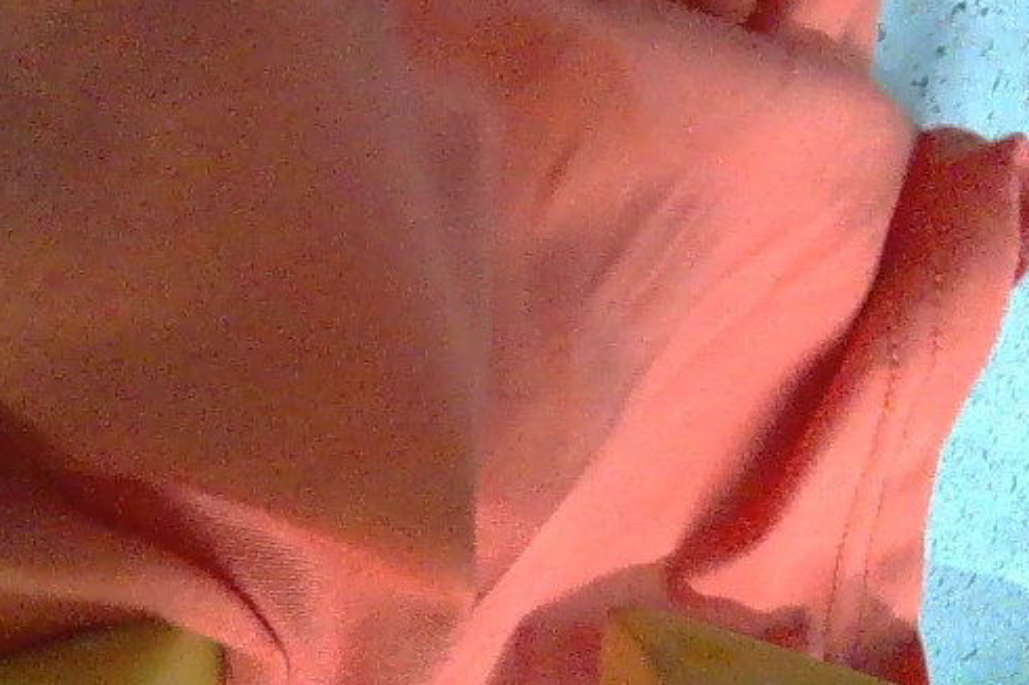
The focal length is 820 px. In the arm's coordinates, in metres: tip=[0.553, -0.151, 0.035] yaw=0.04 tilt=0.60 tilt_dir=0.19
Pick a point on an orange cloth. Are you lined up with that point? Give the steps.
Orange cloth: at (367, 264)
Where the gripper would land if it went straight down: (393, 631)
Error right in the picture ≈ 0.002 m
Error up in the picture ≈ 0.042 m
Picture right, in the arm's axes = (cos(yaw), sin(yaw)) = (cos(0.04), sin(0.04)) = (0.999, 0.040)
Picture up, in the arm's axes = (-sin(yaw), cos(yaw)) = (-0.040, 0.999)
Move = error right · picture right + error up · picture up = 0.002 · (0.999, 0.040) + 0.042 · (-0.040, 0.999) = (0.000, 0.042) m
Target = tip + move = (0.553, -0.151) + (0.000, 0.042) = (0.553, -0.109) m
Distance to move = √(0.000² + 0.042²) = 0.042 m
Lined up (within 0.02 m)? 0.042 ≥ 0.02, so no
